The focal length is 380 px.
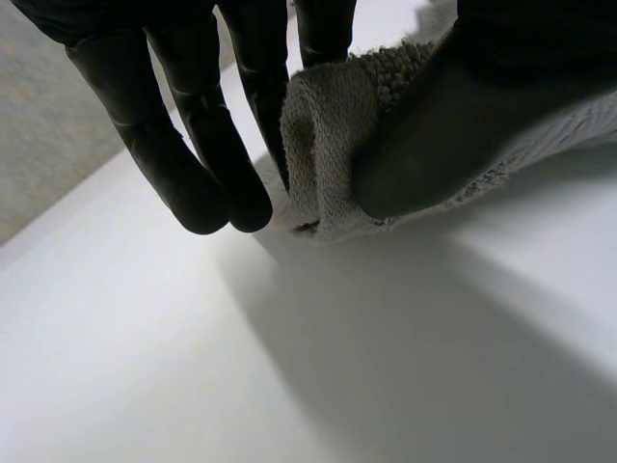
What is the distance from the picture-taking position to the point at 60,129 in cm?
58.0

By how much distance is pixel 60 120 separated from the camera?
1.889ft

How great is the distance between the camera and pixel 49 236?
0.48m

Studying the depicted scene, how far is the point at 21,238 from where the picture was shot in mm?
558

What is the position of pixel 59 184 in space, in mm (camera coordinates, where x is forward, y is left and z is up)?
(608, 405, 81)

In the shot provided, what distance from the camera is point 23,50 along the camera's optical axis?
1.727ft

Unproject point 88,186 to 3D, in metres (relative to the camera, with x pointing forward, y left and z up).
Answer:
(0.571, 0.336, 0.073)

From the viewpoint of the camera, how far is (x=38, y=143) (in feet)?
1.89

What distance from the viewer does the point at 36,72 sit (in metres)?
0.54

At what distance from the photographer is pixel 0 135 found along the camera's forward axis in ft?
1.81

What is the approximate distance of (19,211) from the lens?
598mm
